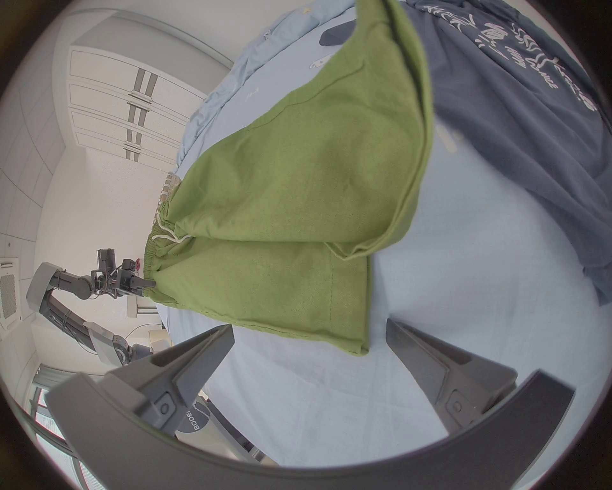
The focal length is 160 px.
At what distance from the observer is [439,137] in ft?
0.254

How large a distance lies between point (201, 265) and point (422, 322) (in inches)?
8.14

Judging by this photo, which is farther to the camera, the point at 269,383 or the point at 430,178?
the point at 269,383

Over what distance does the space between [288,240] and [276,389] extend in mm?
137

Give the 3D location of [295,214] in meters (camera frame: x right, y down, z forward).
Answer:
(-0.006, -0.020, 0.106)

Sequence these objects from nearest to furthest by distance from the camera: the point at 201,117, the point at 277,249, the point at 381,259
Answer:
the point at 381,259
the point at 277,249
the point at 201,117

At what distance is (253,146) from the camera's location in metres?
0.163

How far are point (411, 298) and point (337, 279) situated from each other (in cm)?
4.5

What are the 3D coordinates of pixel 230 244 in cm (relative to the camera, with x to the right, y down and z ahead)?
(-7.4, -0.1, 15.4)

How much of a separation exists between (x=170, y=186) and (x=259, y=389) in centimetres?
54.0

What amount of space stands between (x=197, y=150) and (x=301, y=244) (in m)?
0.738

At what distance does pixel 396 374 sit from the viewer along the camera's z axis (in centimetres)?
7.3

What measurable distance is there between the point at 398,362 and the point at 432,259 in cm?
6.1

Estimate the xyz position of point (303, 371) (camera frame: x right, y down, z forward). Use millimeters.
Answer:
(-2, 98, 110)

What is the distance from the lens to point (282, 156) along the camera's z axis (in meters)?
0.126

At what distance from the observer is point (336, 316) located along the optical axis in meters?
0.098

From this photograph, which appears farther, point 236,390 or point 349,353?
point 236,390

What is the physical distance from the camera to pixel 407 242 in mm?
86

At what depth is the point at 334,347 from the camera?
99 millimetres

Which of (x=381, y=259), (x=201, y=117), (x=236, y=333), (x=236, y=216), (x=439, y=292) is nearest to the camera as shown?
(x=439, y=292)

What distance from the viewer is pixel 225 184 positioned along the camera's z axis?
181mm

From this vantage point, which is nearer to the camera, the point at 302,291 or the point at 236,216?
the point at 302,291

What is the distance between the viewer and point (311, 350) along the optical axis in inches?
4.29
